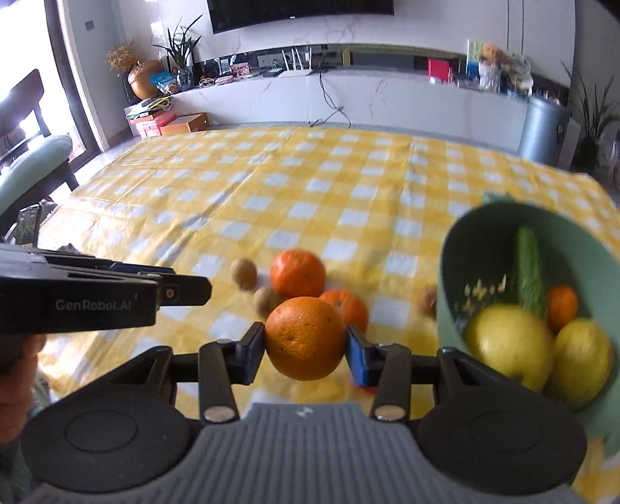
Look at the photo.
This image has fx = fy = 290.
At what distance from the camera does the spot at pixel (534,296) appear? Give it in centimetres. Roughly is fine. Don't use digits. sixteen centimetres
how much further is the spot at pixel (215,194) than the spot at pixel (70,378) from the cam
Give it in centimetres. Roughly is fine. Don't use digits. nineteen centimetres
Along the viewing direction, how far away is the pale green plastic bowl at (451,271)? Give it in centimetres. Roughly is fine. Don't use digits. nineteen centimetres
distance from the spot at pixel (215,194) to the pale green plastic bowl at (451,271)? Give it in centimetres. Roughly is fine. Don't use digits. thirty-three centimetres
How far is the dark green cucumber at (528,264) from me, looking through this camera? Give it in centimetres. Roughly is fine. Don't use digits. eighteen centimetres
